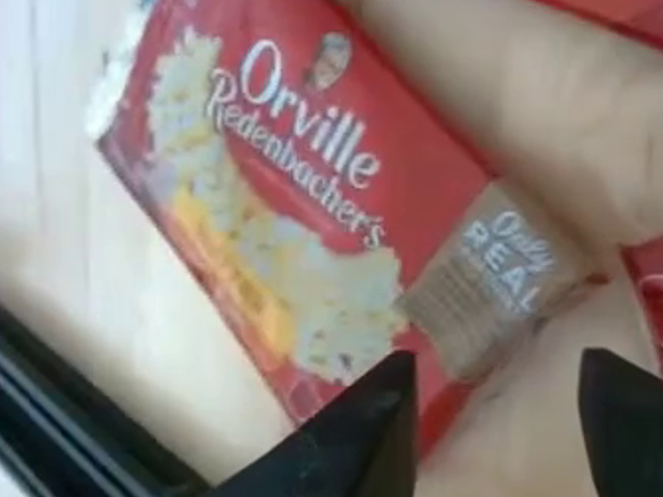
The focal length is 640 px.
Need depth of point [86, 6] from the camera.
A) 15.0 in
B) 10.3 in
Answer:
B
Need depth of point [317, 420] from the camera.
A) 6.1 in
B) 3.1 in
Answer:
B
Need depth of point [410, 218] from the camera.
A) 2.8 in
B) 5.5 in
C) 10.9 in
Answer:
B
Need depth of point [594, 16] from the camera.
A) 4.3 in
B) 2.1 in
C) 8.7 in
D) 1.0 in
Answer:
A
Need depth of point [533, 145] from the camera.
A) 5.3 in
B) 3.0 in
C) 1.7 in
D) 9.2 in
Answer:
A
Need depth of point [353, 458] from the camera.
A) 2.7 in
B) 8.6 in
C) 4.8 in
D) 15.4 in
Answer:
A
